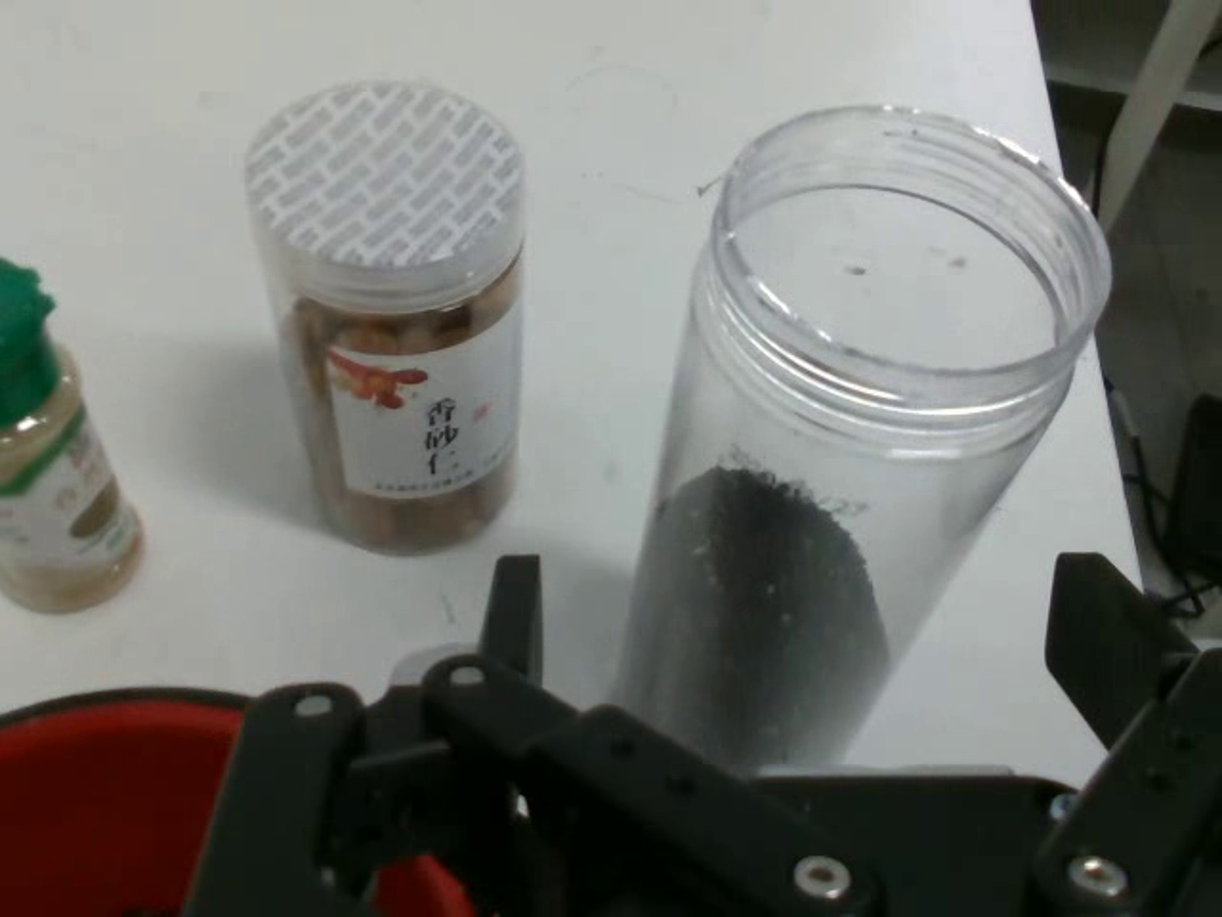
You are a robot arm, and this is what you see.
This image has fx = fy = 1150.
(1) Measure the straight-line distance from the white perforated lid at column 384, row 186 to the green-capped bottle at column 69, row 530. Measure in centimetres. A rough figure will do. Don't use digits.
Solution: Twelve centimetres
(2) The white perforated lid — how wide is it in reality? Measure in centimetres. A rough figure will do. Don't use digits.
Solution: Six centimetres
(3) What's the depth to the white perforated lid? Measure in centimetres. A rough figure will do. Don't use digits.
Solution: Twenty-seven centimetres
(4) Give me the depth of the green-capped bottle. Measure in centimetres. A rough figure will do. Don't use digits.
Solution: Thirty centimetres
